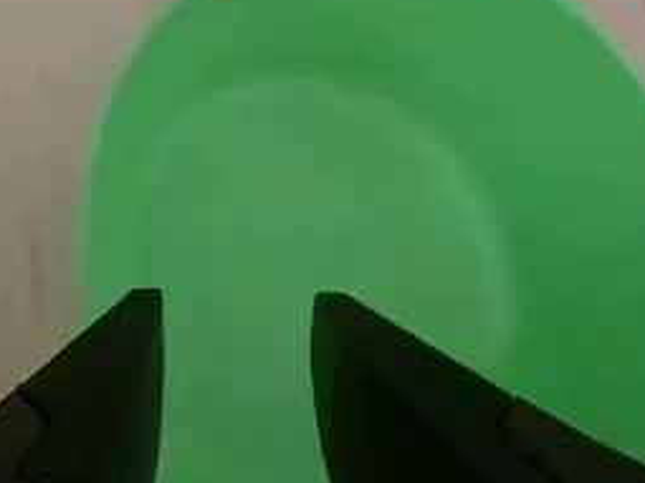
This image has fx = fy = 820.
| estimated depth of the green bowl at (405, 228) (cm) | 19.6 |
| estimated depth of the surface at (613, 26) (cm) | 24.1 |
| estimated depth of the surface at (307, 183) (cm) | 18.7 |
